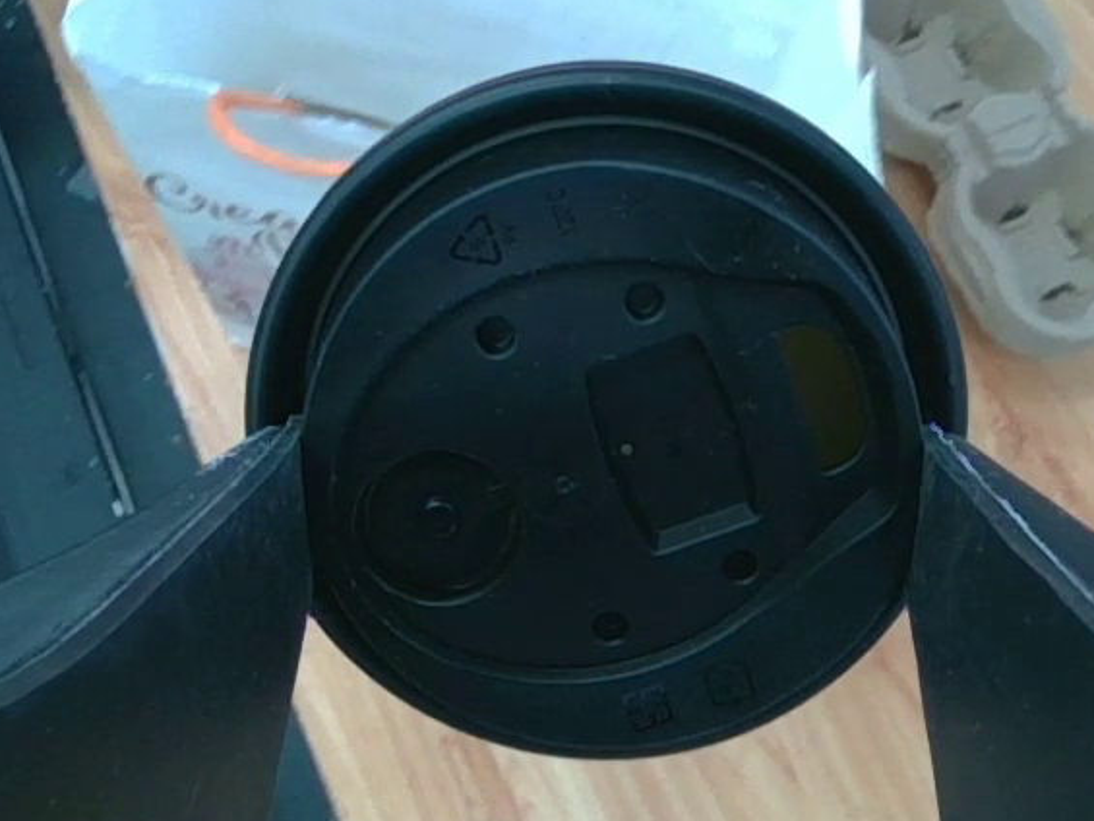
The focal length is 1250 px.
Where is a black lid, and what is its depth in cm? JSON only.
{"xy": [607, 357], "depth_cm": 14.0}
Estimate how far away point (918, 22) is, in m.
0.649
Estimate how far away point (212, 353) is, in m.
0.589
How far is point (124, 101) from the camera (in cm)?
34.5
